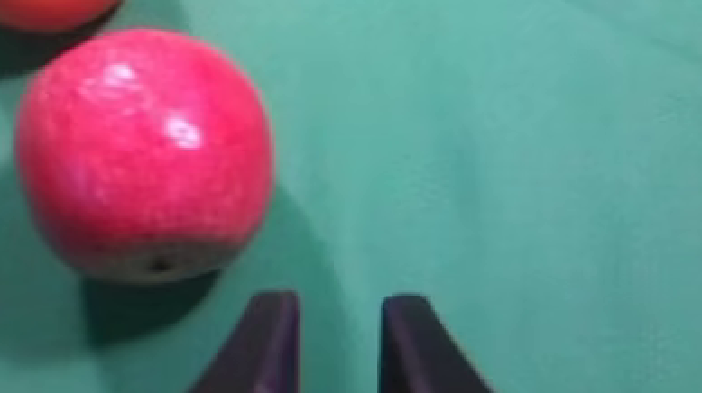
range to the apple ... 245 mm
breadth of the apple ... 75 mm
